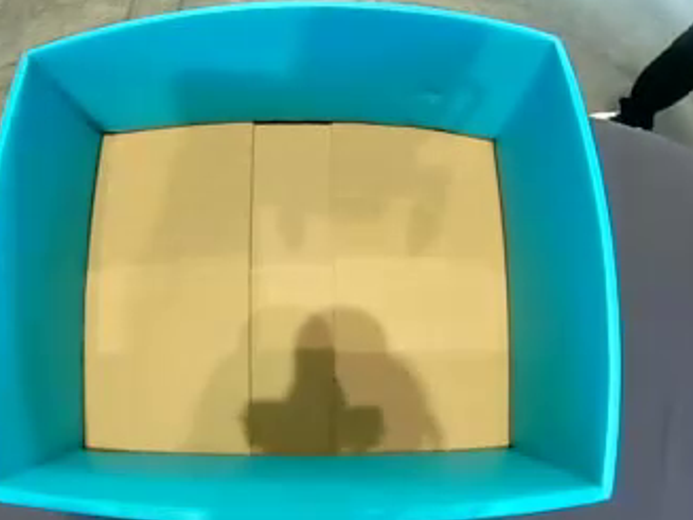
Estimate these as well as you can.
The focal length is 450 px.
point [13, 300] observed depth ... 231 millimetres
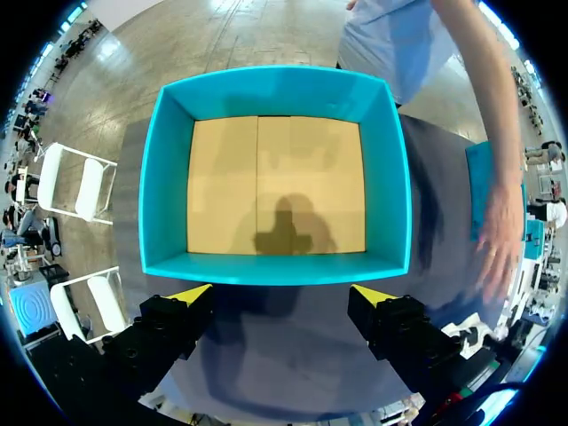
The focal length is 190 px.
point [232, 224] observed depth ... 342 millimetres
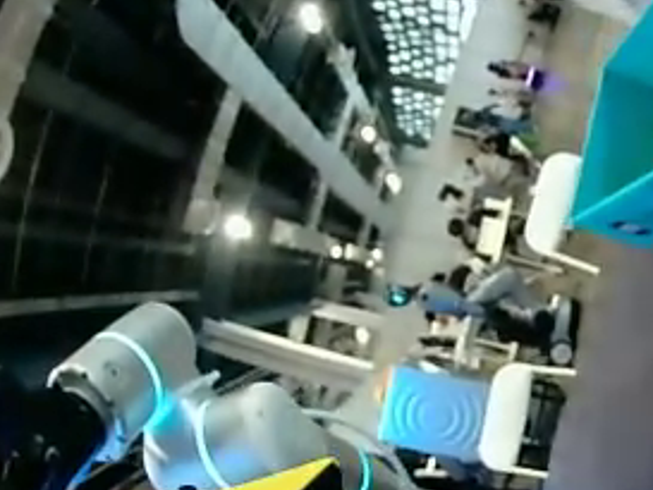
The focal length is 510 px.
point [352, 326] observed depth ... 6851 millimetres
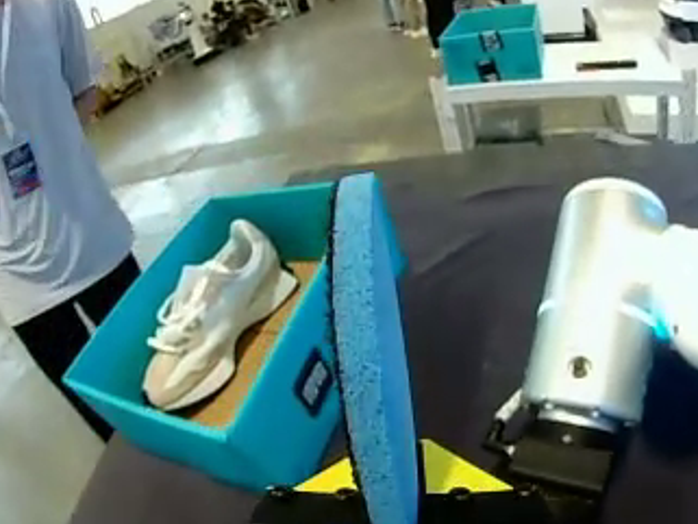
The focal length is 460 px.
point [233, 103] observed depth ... 4830 millimetres
